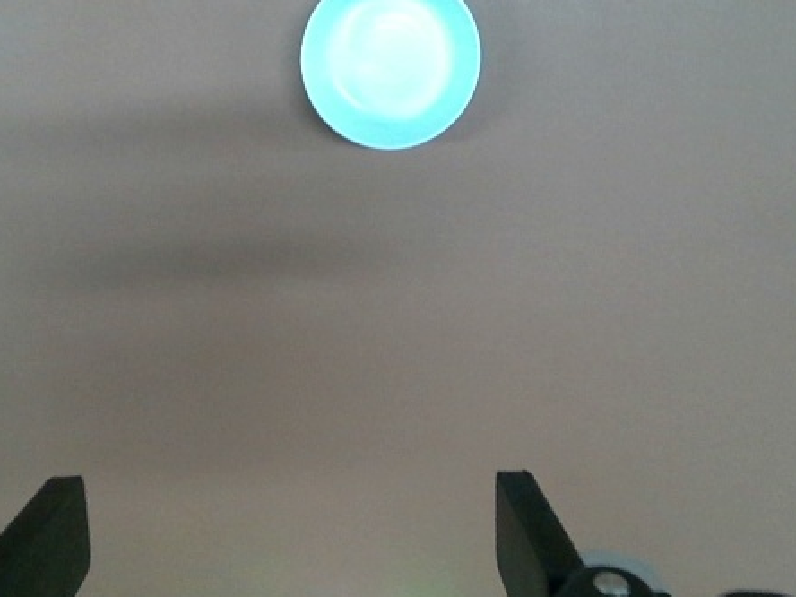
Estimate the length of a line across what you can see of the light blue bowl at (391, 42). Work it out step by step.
Actual size ≈ 12.1 cm
Edges: (302, 58), (479, 58)
Apparent size = 479 - 302 = 177 px
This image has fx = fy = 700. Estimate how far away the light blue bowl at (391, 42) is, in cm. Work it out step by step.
Distance = focal length * actual size / apparent size = 700 * 12.1 / 177 = 47.9 cm
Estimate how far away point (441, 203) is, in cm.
53.4
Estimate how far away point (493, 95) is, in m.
0.508
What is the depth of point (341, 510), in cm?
61.9
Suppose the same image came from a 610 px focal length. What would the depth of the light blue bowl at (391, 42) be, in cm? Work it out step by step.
Distance = focal length * actual size / apparent size = 610 * 12.1 / 177 = 41.7 cm
